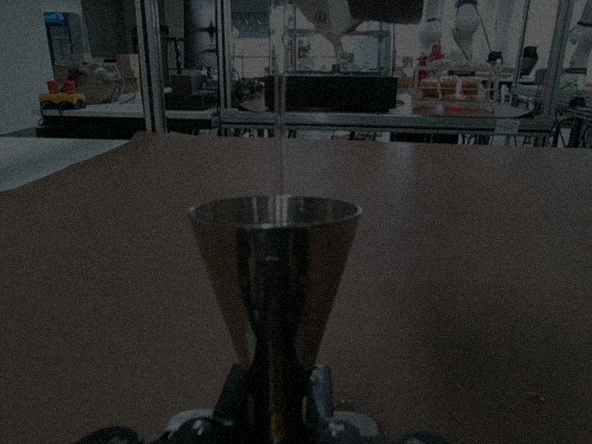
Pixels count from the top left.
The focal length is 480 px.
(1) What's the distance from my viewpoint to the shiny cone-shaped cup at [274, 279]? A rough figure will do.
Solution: 11 cm.
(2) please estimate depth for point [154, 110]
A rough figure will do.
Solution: 115 cm.
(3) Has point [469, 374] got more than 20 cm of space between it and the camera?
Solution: Yes.
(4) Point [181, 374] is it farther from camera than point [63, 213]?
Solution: No.
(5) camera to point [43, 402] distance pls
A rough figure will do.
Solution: 28 cm.
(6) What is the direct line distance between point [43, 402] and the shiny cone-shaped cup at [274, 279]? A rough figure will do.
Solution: 24 cm.
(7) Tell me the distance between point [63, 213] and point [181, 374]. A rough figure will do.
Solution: 40 cm.
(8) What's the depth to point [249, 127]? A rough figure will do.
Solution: 174 cm.
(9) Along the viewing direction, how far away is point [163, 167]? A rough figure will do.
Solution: 87 cm.
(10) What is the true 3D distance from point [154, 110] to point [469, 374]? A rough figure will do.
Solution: 103 cm.
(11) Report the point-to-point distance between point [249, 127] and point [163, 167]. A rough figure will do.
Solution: 90 cm.
